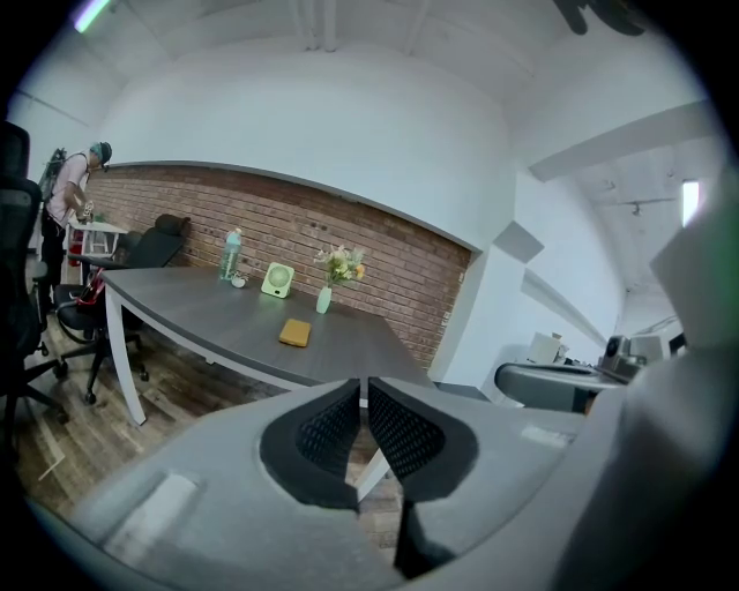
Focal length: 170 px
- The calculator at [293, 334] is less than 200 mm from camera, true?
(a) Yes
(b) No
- b
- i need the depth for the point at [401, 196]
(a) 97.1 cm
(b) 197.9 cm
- a
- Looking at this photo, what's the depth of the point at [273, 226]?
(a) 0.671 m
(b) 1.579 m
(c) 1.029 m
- c
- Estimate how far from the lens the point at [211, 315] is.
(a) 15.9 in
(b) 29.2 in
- a
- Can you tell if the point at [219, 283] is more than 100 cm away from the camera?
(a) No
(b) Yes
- a
